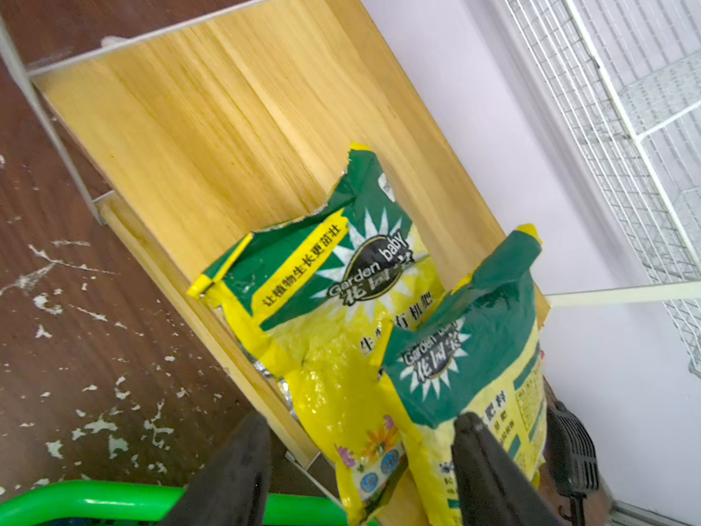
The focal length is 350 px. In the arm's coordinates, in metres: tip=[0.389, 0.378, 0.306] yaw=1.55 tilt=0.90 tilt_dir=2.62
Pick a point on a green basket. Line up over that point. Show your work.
Green basket: pixel (122, 508)
Spot straight below the gripper: (203, 374)
Error right in the picture ≈ -0.051 m
Error up in the picture ≈ -0.067 m
Picture right, in the arm's axes = (cos(yaw), sin(yaw)) = (cos(1.55), sin(1.55)) = (0.021, 1.000)
Picture up, in the arm's axes = (-sin(yaw), cos(yaw)) = (-1.000, 0.021)
Move = error right × picture right + error up × picture up = -0.051 × (0.021, 1.000) + (-0.067) × (-1.000, 0.021) = (0.066, -0.052) m
New position = tip + move = (0.389, 0.378) + (0.066, -0.052) = (0.455, 0.326) m
Length of the move = √(0.066² + (-0.052)²) = 0.084 m
Lined up already (within 0.02 m)? 0.084 ≥ 0.02, so no
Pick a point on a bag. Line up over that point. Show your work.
Bag: pixel (323, 276)
Spot straight below the gripper: (203, 374)
Error right in the picture ≈ 0.004 m
Error up in the picture ≈ 0.047 m
Picture right, in the arm's axes = (cos(yaw), sin(yaw)) = (cos(1.55), sin(1.55)) = (0.021, 1.000)
Picture up, in the arm's axes = (-sin(yaw), cos(yaw)) = (-1.000, 0.021)
Move = error right × picture right + error up × picture up = 0.004 × (0.021, 1.000) + 0.047 × (-1.000, 0.021) = (-0.047, 0.005) m
New position = tip + move = (0.389, 0.378) + (-0.047, 0.005) = (0.342, 0.383) m
Length of the move = √((-0.047)² + 0.005²) = 0.047 m
Lined up already (within 0.02 m)? 0.047 ≥ 0.02, so no
